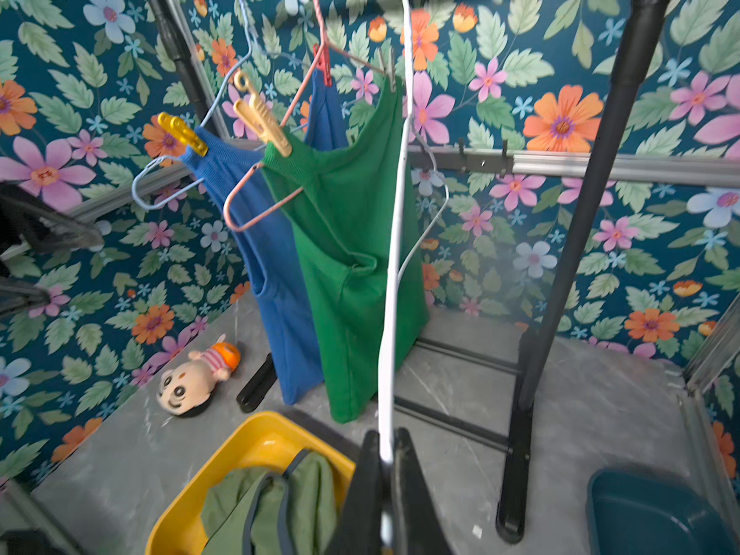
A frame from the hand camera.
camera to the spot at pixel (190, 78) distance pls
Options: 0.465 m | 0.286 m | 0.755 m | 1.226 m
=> 0.465 m
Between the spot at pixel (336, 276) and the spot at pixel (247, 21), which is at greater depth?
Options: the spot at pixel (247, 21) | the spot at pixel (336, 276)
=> the spot at pixel (247, 21)
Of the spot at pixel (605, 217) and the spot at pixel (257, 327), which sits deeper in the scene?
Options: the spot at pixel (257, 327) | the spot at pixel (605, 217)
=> the spot at pixel (257, 327)
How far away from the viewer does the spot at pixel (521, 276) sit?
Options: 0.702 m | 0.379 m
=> 0.702 m
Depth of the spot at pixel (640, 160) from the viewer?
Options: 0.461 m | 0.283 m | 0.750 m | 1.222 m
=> 0.461 m
